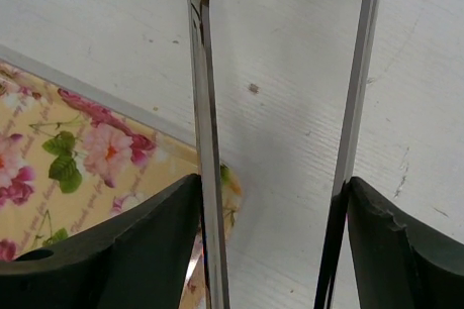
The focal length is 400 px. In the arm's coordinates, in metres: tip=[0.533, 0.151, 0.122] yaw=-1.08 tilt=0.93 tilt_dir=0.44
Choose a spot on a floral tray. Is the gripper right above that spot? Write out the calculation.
Floral tray: pixel (48, 149)
Where the gripper would land: (269, 172)
Gap right in the image ≈ -0.134 m
Gap up in the image ≈ 0.013 m
Image right, in the arm's axes = (cos(yaw), sin(yaw)) = (cos(-1.08), sin(-1.08)) = (0.471, -0.882)
Image up, in the arm's axes = (-sin(yaw), cos(yaw)) = (0.882, 0.471)
Move = gap right × image right + gap up × image up = -0.134 × (0.471, -0.882) + 0.013 × (0.882, 0.471) = (-0.052, 0.124) m
Goal = tip + move = (0.533, 0.151) + (-0.052, 0.124) = (0.481, 0.275) m
Distance to move = √((-0.052)² + 0.124²) = 0.134 m
Lined up (within 0.02 m)? 0.134 ≥ 0.02, so no
